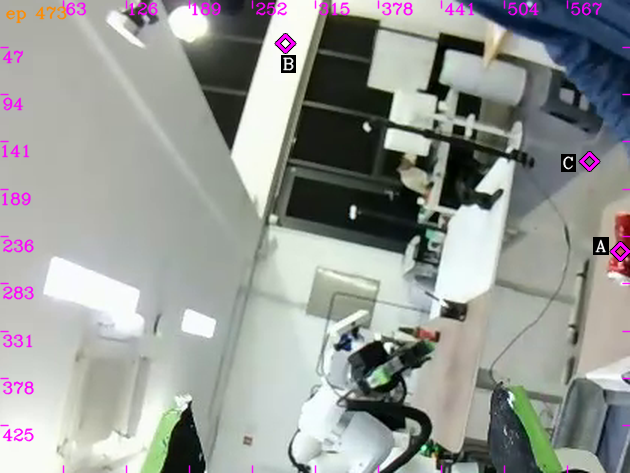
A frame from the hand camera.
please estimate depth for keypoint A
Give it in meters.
Keypoint A appears at a camera distance of 0.91 meters.

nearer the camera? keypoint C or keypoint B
The nearer to the camera, of keypoint C and keypoint B, is keypoint C.

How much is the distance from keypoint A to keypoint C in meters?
The segment joining keypoint A and keypoint C has a length of 2.79 meters.

